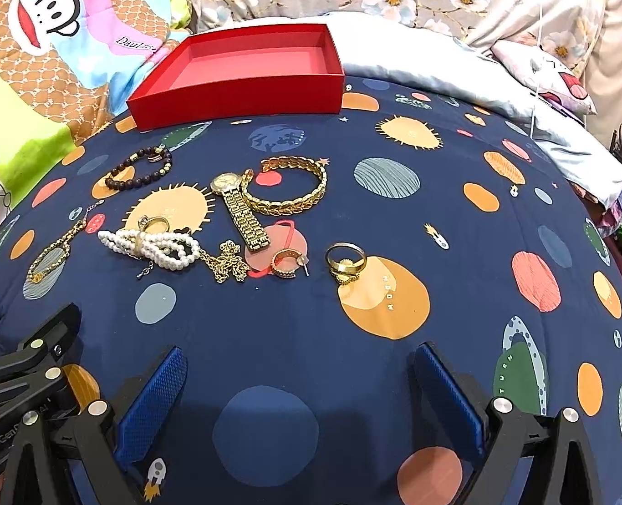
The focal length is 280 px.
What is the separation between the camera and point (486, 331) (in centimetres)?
12.1

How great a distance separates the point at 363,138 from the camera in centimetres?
24.0

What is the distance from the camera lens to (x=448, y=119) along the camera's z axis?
0.304 metres

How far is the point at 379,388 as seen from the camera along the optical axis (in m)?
0.106

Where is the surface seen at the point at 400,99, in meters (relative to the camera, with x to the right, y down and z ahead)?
(0.125, -0.214, 0.339)

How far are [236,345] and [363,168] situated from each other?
6.15 inches

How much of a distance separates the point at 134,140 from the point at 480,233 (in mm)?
343

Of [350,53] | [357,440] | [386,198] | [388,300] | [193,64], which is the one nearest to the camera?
[357,440]

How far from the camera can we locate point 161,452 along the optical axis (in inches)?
3.22

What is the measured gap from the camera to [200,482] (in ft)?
0.249

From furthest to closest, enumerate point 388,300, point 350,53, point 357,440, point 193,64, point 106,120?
point 350,53 > point 193,64 > point 106,120 > point 388,300 > point 357,440

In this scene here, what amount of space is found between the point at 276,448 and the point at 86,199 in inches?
9.47

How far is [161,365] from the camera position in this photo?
88 millimetres

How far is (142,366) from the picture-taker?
0.106m

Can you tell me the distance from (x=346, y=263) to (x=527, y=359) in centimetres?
11.6

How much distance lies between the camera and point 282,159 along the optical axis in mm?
203

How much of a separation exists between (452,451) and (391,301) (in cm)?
7.8

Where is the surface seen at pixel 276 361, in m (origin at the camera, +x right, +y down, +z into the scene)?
(-0.015, 0.046, 0.114)

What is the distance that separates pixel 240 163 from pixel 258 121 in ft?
0.267

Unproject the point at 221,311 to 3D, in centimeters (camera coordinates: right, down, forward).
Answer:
(-4.2, 2.8, 12.8)

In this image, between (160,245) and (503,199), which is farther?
(503,199)

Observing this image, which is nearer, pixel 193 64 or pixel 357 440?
pixel 357 440

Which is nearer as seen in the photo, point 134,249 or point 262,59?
point 134,249
